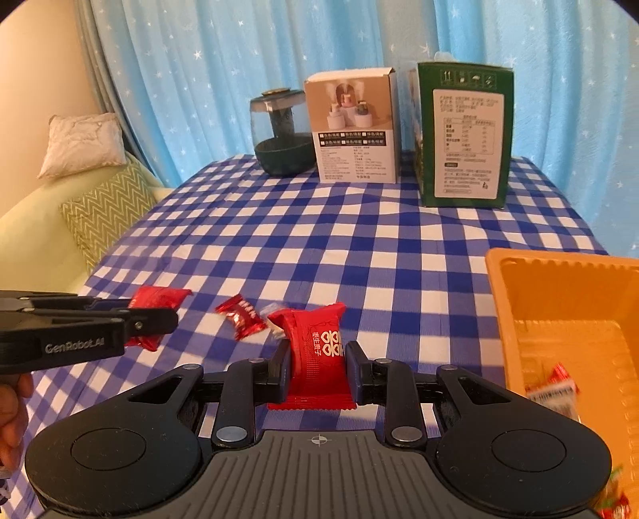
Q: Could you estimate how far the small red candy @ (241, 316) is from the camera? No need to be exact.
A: 28 cm
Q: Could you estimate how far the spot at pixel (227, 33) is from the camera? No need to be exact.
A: 63 cm
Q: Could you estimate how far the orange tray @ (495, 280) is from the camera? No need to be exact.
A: 20 cm
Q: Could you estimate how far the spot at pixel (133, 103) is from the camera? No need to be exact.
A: 98 cm
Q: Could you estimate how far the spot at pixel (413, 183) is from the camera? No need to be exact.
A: 45 cm
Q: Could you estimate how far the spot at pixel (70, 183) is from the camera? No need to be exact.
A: 89 cm
